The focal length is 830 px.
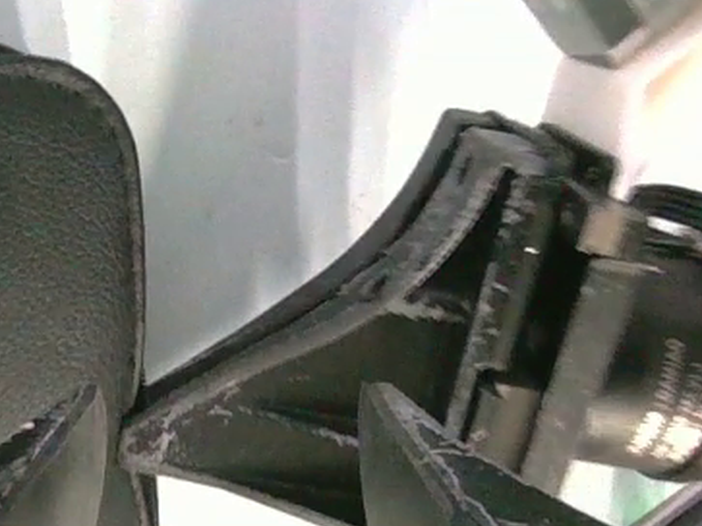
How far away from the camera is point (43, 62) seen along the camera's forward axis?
179 mm

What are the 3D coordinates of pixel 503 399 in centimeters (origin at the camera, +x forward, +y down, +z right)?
(18.4, 3.0, 3.2)

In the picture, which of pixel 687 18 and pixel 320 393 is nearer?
pixel 687 18

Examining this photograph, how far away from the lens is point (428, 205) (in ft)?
0.67

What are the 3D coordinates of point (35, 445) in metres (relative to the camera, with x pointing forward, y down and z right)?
(0.105, 0.024, -0.042)

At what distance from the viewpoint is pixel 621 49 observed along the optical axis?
0.18 meters

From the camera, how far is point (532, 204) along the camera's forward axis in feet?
0.58

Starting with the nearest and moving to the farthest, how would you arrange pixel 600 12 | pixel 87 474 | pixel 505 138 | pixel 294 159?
pixel 87 474, pixel 600 12, pixel 505 138, pixel 294 159

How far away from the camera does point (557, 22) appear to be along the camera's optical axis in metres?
0.18

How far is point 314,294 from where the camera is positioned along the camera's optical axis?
212mm

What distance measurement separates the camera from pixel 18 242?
0.577 feet

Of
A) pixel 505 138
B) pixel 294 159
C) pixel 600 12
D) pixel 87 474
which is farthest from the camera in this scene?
pixel 294 159

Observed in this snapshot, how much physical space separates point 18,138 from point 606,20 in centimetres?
12.2

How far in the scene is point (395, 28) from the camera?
0.26 meters

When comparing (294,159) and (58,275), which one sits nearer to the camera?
(58,275)

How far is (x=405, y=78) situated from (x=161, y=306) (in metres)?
0.11

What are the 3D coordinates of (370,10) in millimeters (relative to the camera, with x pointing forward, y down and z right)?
(250, -74, 5)

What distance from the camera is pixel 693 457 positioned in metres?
0.20

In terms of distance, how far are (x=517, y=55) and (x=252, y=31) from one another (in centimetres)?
11.6

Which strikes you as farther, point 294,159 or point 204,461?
point 294,159

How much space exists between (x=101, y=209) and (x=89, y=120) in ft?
0.07

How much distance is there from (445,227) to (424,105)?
9.9 centimetres

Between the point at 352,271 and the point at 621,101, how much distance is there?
7.1cm
